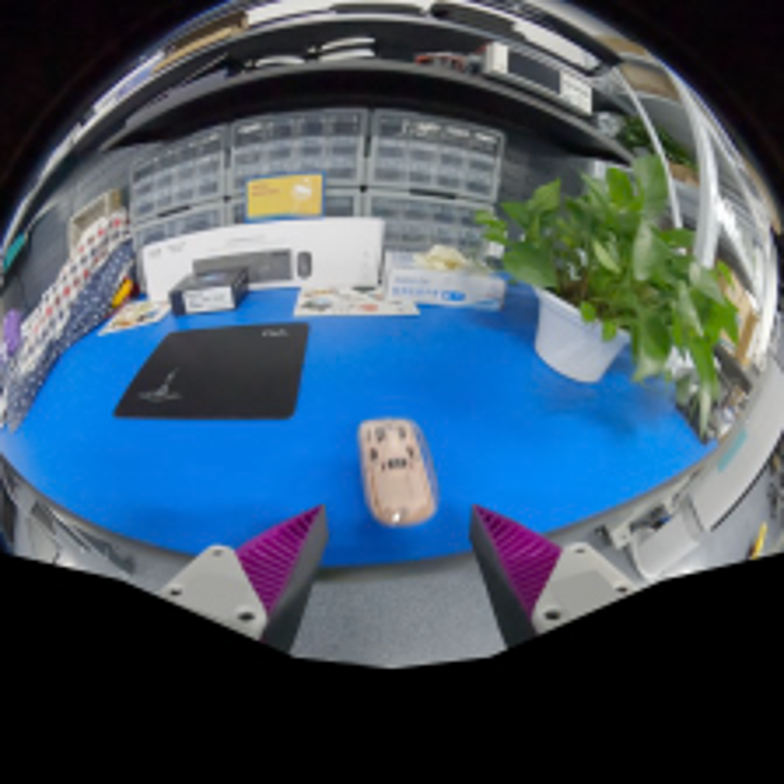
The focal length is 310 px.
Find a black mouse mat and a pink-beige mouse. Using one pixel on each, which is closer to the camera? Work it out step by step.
Black mouse mat: pixel (215, 369), depth ~ 34.8 cm
Pink-beige mouse: pixel (397, 470), depth ~ 23.8 cm
Compare the depths: 23.8 < 34.8
Closer: pink-beige mouse
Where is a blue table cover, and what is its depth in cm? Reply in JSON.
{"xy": [491, 386], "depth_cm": 37.1}
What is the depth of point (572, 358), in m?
0.384
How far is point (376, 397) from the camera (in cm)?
33.8
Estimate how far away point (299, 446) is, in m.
0.274
